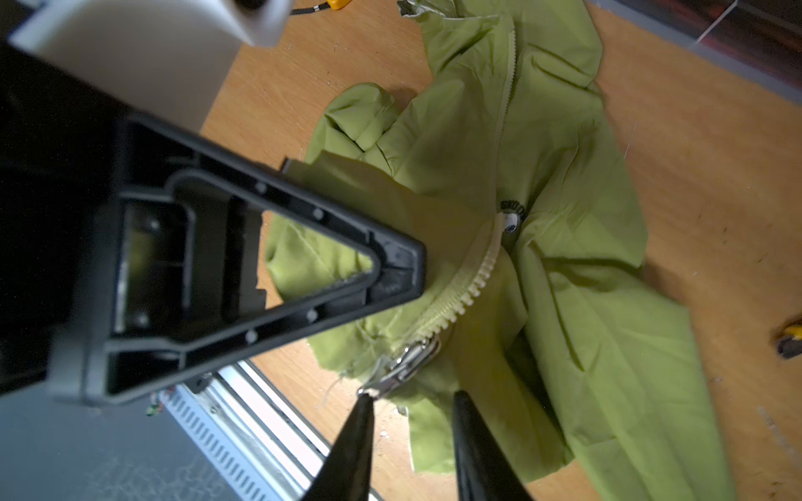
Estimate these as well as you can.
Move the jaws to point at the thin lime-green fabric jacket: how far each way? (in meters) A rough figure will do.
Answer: 0.11 meters right, 0.00 meters up.
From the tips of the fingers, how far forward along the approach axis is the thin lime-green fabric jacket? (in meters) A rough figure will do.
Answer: 0.31 meters.
